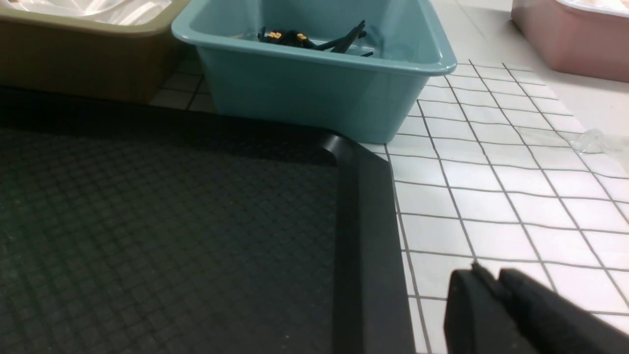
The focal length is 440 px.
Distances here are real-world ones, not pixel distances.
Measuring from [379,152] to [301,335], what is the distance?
20.3 cm

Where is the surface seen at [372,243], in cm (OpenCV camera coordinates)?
(3.2, 3.8, 29.1)

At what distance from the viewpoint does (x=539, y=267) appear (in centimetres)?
30.6

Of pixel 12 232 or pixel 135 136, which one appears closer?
pixel 12 232

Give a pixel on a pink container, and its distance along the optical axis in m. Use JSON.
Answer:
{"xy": [570, 39], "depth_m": 0.569}

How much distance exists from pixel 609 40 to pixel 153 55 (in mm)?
538

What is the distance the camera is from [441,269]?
0.296 meters

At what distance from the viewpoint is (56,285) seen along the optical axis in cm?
25.3

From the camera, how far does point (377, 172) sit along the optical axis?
0.355 meters

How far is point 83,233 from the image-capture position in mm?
286

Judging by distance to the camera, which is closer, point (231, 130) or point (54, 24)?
point (54, 24)

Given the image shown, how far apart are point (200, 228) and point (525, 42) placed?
61.6 centimetres

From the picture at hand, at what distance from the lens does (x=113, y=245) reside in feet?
0.921

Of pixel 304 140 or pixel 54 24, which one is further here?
pixel 304 140

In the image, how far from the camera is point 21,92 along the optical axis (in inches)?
15.01

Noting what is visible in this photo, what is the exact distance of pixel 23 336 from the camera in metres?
0.226

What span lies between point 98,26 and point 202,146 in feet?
0.377

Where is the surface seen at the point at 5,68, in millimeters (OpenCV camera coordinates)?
(-264, -97, 369)
